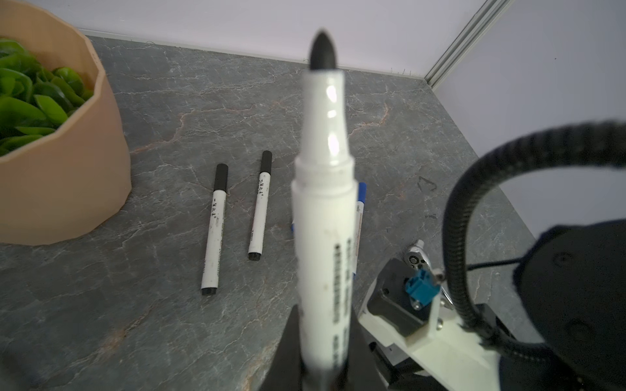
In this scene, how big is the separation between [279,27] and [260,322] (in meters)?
0.444

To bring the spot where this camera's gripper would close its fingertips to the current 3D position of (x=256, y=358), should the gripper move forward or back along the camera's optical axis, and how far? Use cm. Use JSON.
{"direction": "forward", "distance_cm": 10.9}

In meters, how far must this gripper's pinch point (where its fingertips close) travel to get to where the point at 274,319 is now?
0.153

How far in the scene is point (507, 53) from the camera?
1.708 feet

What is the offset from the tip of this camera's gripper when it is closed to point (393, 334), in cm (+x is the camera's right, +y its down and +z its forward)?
(4.8, 3.2, 4.4)

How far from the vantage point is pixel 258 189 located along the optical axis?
0.893 ft

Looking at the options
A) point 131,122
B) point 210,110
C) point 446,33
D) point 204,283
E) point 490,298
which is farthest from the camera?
point 446,33

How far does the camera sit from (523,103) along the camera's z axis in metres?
0.505

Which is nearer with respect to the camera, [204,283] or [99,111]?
[99,111]

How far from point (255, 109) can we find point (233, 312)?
26.2 cm

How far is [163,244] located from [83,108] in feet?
0.427

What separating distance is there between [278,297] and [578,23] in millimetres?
710

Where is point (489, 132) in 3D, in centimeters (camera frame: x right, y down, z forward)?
(44.2, -14.3, 56.5)

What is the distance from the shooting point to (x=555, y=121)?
0.464 metres

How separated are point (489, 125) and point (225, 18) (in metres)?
0.634

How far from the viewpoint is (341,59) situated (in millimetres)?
503

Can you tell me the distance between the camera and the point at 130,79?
11.34 inches

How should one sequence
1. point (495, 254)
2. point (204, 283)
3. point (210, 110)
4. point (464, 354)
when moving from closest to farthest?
1. point (464, 354)
2. point (204, 283)
3. point (210, 110)
4. point (495, 254)

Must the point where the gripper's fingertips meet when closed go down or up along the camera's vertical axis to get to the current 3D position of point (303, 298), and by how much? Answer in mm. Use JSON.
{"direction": "up", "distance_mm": 27}

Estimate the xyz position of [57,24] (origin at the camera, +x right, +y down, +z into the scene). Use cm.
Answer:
(-17.7, -10.6, 15.0)

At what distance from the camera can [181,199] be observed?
0.243m

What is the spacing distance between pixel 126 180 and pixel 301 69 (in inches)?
13.60

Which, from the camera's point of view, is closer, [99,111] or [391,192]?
[99,111]

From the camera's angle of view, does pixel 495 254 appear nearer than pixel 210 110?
No

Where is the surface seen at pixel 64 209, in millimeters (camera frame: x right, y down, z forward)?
(-179, 12, 155)

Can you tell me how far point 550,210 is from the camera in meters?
0.481

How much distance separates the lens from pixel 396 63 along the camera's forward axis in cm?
58.0
